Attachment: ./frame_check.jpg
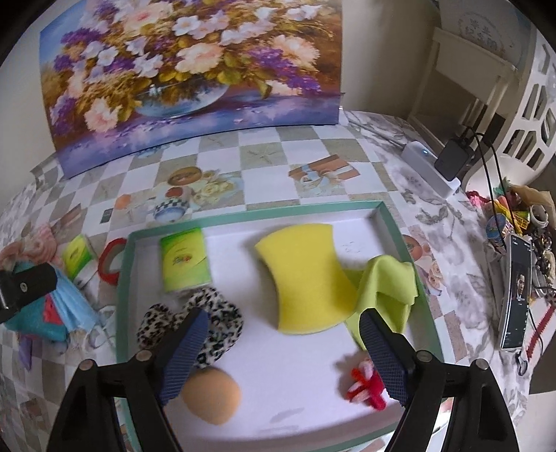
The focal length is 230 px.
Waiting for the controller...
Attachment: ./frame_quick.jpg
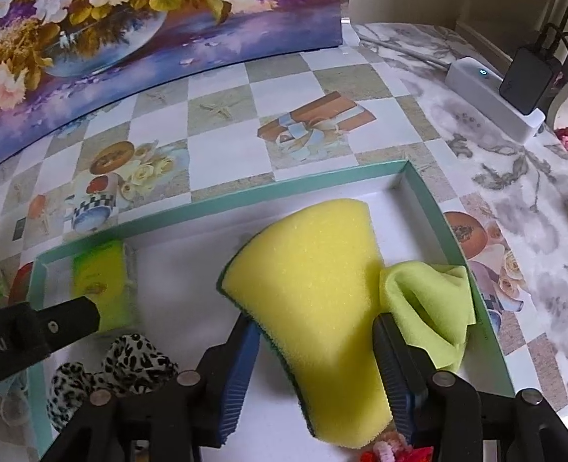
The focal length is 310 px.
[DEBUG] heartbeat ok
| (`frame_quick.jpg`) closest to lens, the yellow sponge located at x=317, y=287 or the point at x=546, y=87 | The yellow sponge located at x=317, y=287 |
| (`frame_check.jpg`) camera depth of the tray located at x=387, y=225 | 23.6 cm |
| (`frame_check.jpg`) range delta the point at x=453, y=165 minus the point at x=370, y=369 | 11.6 cm |
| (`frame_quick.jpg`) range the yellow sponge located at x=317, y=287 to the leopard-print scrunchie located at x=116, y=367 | 12.8 cm |
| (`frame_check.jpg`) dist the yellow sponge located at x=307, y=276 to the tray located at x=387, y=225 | 12.2 cm |
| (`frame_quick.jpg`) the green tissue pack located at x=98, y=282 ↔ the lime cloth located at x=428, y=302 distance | 19.0 cm |
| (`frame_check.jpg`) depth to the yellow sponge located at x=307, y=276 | 18.5 cm |
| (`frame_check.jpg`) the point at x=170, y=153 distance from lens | 33.7 cm |
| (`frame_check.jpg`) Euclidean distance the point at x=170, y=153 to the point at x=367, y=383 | 41.2 cm |
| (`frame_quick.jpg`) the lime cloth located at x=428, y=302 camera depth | 11.7 cm |
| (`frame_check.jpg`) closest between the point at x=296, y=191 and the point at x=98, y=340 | The point at x=98, y=340 |
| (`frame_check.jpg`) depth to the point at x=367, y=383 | 13.9 cm |
